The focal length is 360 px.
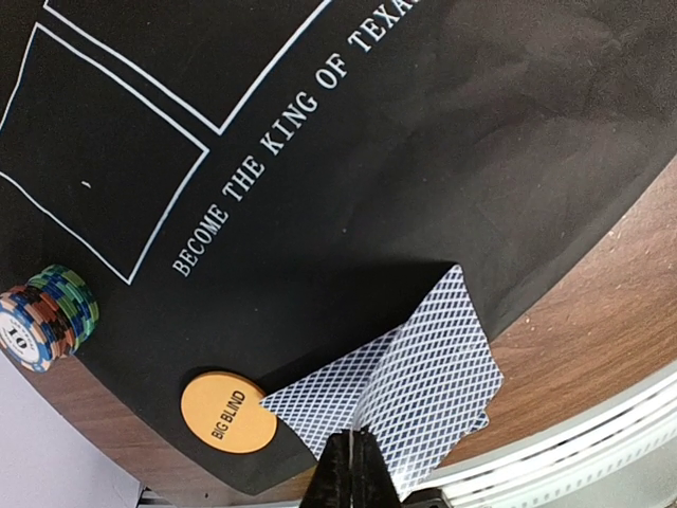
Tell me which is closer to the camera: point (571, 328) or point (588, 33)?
point (588, 33)

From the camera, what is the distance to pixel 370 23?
9.0 centimetres

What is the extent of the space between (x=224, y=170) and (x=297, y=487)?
0.715 feet

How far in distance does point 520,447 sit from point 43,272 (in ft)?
0.972

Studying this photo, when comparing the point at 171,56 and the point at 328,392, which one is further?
the point at 328,392

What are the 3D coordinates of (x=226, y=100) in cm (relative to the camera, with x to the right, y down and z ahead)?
(-3.9, -5.3, 10.2)

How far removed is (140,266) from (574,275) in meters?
0.188

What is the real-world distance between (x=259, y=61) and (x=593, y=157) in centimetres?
11.9

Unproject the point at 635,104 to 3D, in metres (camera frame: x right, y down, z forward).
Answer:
(0.108, -0.060, 0.094)

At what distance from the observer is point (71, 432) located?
210 mm

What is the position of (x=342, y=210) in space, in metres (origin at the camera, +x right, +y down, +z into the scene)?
(-0.002, -0.018, 0.118)

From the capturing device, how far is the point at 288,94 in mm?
102

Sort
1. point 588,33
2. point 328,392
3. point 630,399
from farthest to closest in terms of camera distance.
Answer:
point 630,399
point 328,392
point 588,33

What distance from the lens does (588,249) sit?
0.387 ft

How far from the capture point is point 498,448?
0.200 metres

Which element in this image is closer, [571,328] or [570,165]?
[570,165]

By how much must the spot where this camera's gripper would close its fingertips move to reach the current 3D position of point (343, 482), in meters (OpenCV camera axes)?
(-0.002, -0.006, -0.027)

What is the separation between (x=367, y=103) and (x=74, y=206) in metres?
0.124

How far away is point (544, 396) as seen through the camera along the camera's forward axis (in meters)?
0.176

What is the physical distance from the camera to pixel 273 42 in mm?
93

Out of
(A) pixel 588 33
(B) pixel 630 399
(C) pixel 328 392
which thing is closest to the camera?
(A) pixel 588 33

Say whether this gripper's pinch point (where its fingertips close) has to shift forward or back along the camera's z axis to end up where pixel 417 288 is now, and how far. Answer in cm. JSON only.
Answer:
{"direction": "forward", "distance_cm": 3.6}

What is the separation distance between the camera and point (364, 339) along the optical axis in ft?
0.459

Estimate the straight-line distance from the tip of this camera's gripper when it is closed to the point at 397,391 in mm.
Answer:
25

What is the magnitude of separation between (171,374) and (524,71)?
19.4cm

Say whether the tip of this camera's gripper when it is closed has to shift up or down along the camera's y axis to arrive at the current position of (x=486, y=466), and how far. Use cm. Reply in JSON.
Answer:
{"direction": "down", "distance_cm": 9.0}

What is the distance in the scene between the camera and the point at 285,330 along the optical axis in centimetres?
14.0
